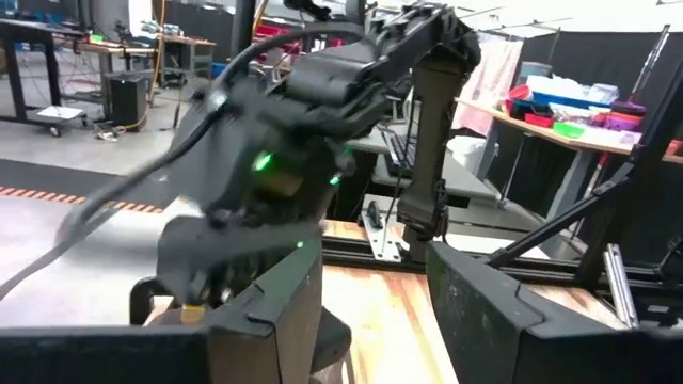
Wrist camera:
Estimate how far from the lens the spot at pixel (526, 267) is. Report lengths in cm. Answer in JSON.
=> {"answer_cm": 70.2}
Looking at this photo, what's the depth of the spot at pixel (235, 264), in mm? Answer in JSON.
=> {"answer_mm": 233}
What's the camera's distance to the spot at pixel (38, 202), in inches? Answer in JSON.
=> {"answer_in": 87.3}
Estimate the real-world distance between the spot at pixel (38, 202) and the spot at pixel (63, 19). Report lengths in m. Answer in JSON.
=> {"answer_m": 2.397}
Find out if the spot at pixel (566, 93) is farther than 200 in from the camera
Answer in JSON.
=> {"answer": false}
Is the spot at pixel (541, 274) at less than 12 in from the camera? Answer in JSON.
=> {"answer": false}
